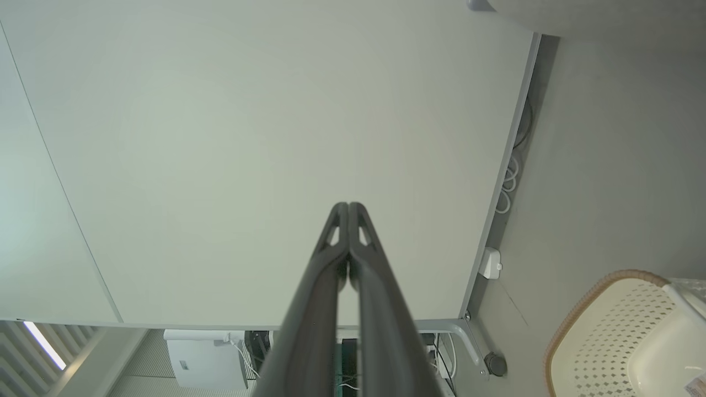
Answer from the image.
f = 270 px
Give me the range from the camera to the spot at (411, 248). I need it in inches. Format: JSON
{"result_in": 31.4}
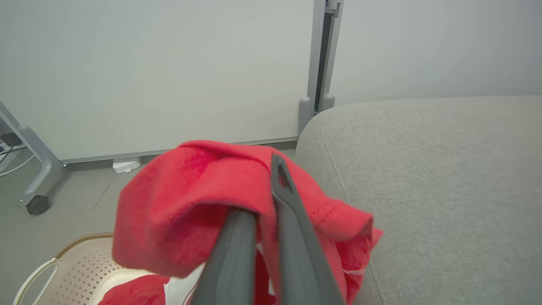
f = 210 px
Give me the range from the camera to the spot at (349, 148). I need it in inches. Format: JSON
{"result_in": 12.6}
